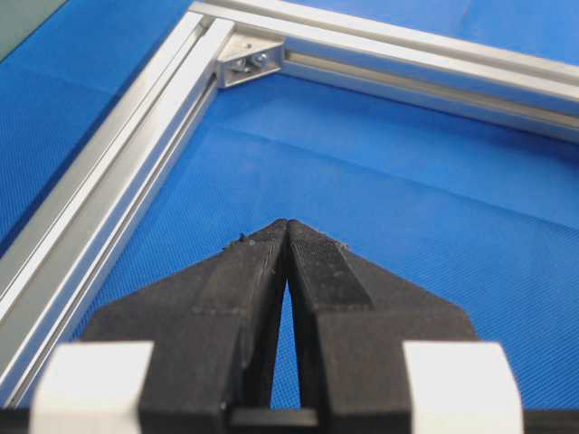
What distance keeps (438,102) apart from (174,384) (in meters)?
0.275

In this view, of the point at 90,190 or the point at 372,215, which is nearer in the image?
the point at 90,190

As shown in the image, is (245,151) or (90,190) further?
(245,151)

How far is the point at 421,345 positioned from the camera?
0.069 metres

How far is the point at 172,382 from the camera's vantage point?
64 millimetres

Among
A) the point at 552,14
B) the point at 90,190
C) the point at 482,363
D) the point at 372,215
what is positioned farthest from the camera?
the point at 552,14

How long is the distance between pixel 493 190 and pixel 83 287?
0.194 meters

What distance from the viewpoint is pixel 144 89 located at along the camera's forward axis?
28.2cm

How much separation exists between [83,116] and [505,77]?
0.718 ft

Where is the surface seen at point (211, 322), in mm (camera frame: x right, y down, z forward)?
(-9, 14, 73)

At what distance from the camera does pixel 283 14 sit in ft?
1.075

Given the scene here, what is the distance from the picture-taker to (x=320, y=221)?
0.264 metres

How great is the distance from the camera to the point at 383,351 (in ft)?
0.223

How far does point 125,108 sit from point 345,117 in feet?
0.374

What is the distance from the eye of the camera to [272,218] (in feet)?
0.866

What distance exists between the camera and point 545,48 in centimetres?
35.5

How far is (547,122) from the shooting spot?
0.298 m

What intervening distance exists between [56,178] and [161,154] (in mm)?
53

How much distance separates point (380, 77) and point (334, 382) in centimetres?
27.3

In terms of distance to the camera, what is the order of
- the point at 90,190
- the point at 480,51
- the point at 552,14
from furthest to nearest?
the point at 552,14, the point at 480,51, the point at 90,190

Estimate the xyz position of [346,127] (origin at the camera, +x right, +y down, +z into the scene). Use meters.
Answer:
(0.035, -0.045, 0.304)

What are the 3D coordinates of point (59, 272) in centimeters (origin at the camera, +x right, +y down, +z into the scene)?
(-8.0, 2.2, 20.9)

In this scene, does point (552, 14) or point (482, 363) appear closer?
point (482, 363)
